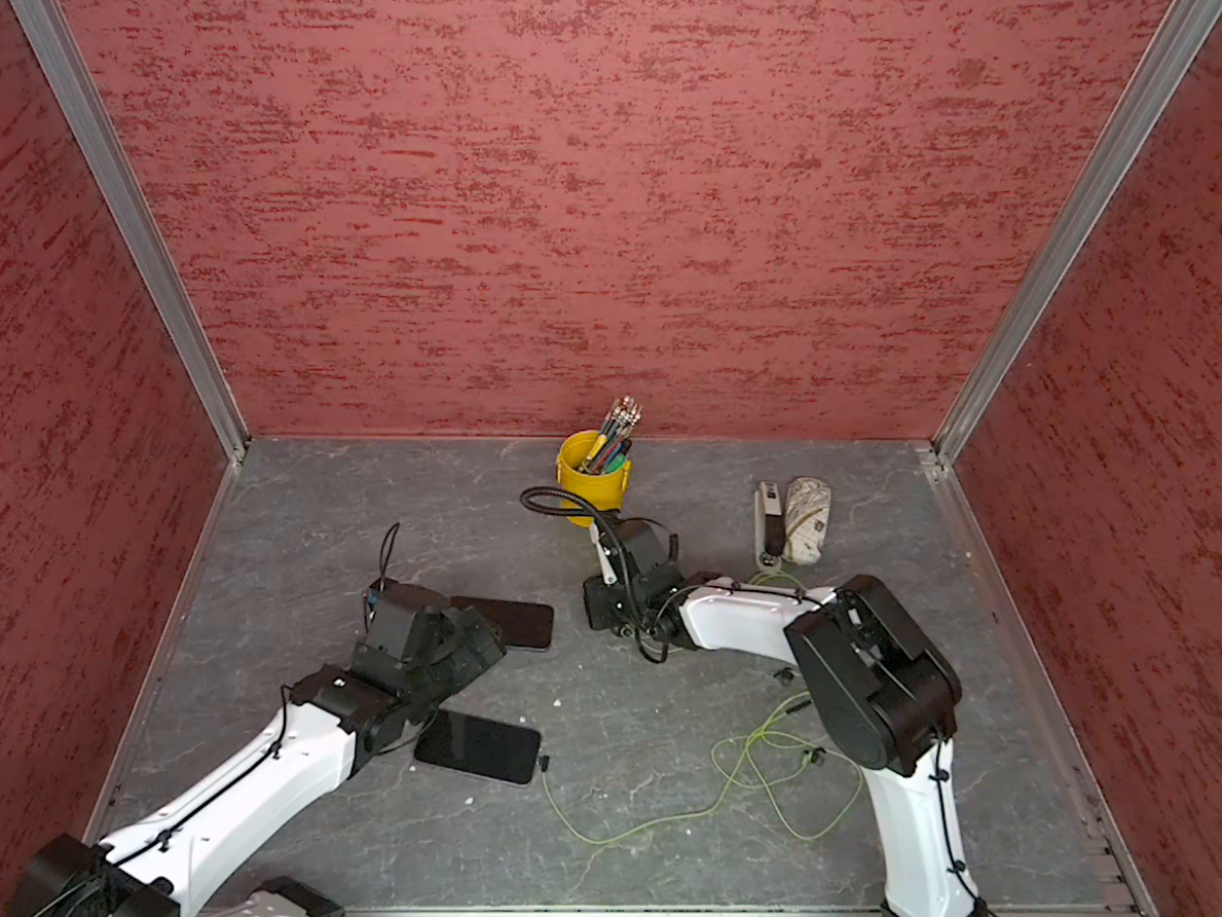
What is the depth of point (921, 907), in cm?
64.1
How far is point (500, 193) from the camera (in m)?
0.930
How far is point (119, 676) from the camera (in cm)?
95.4
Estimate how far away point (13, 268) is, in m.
0.763
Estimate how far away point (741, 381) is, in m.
1.174
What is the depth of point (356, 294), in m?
1.053
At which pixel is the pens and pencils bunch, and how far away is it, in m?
(609, 450), 1.051 m
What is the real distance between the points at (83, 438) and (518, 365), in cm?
58.3
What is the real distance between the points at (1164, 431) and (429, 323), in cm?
92.6
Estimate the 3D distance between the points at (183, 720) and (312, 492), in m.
0.387
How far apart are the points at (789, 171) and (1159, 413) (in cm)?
50.7
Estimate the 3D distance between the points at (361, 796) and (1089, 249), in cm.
113.6
